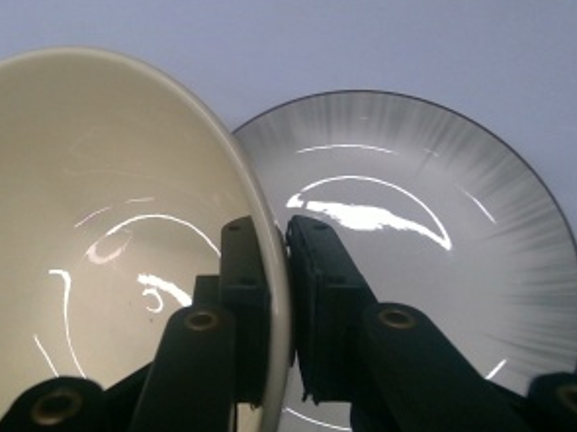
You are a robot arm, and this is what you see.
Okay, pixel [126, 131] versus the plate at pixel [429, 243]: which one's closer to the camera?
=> pixel [126, 131]
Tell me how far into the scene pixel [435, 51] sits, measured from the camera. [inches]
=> 9.9
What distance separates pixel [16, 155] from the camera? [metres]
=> 0.108
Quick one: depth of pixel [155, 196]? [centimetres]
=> 13.0
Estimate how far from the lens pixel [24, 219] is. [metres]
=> 0.123
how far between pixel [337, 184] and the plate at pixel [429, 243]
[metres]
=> 0.055
